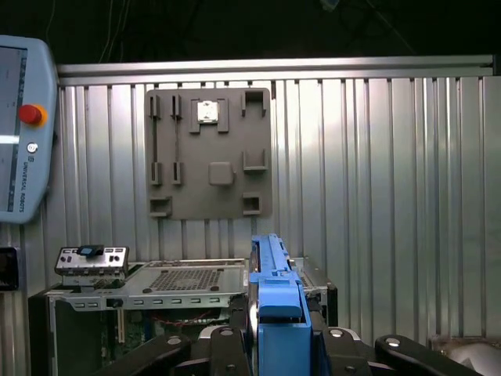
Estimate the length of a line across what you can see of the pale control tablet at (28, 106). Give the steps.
Actual span ~ 29.0 cm
Opposite edges: (28, 37), (28, 221)
Span in pixels = 221 - 37 = 184 px
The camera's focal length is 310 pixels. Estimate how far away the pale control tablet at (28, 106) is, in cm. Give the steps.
Distance from the camera = focal length * actual span / span in pixels = 310 * 29.0 / 184 = 48.9 cm
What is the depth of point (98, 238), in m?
0.53
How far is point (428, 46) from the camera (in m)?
1.35
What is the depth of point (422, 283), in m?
0.53
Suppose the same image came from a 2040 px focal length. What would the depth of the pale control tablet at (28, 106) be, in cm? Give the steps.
Distance from the camera = focal length * actual span / span in pixels = 2040 * 29.0 / 184 = 321.5 cm
